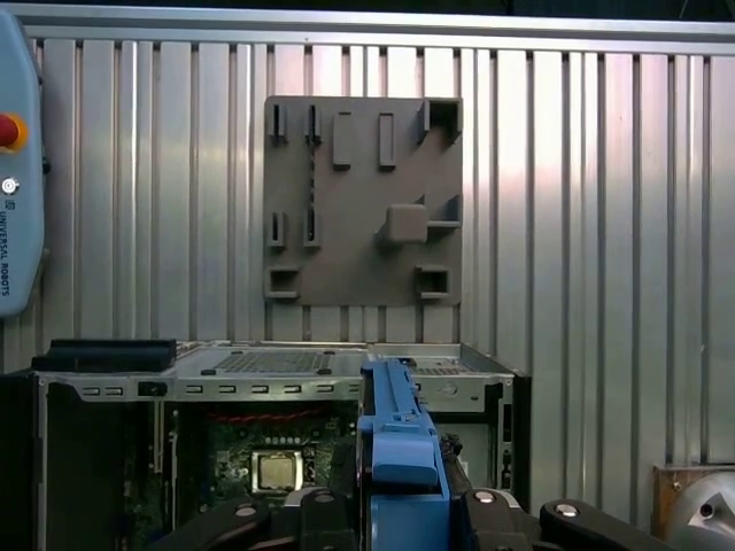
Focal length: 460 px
Input: So how far away from us is the point at [608, 113] in this picture?
[A] 12.3 cm
[B] 49.0 cm
[C] 19.5 cm
[D] 30.9 cm
Output: [B] 49.0 cm
Input: is the camera less than 20 cm away from the fixture plate at pixel [362, 207]
[A] No
[B] Yes
Output: [A] No
Input: camera to the point at [448, 342] distance pls
[A] 230.2 cm
[B] 502.9 cm
[C] 105.4 cm
[D] 48.2 cm
Output: [D] 48.2 cm
Input: Of the point at [587, 39] and the point at [285, 513], which lies nearer to the camera?
[A] the point at [285, 513]
[B] the point at [587, 39]
Output: [A] the point at [285, 513]
Input: Range to the point at [657, 79]?
[A] 11.9 cm
[B] 49.2 cm
[C] 30.7 cm
[D] 19.1 cm
Output: [B] 49.2 cm
Input: What's the camera's distance to the point at [126, 478]?
[A] 29.5 cm
[B] 45.5 cm
Output: [B] 45.5 cm
Input: What distance is there between the fixture plate at pixel [362, 207] and the point at [657, 79]?
[A] 35.4 cm
[B] 76.1 cm
Output: [A] 35.4 cm
